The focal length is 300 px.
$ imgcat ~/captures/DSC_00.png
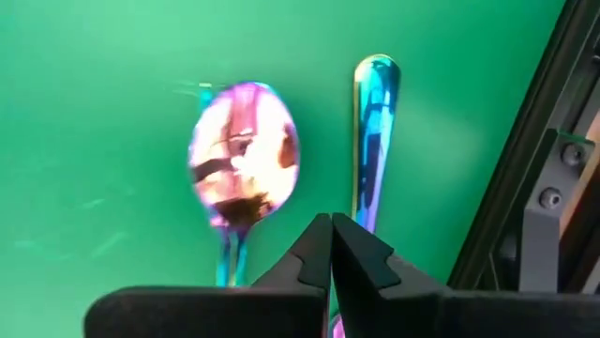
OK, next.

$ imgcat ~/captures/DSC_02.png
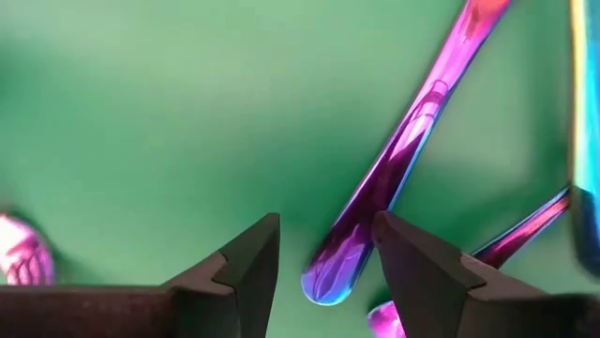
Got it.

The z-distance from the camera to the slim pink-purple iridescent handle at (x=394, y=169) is 0.10 meters.
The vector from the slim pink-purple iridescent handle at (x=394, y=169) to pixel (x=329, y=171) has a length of 0.02 meters.
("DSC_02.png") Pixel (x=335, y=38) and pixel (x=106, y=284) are 0.13 meters apart.
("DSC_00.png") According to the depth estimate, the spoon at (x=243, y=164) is 0.12 meters from the camera.
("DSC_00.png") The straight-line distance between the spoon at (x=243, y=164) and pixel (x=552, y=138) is 0.13 meters.
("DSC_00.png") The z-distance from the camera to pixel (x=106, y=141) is 0.13 meters.
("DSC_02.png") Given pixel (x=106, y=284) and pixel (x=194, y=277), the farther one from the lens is pixel (x=106, y=284).
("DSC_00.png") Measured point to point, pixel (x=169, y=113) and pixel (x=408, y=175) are 0.11 meters apart.
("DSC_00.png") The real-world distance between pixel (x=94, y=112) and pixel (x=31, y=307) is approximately 0.10 meters.
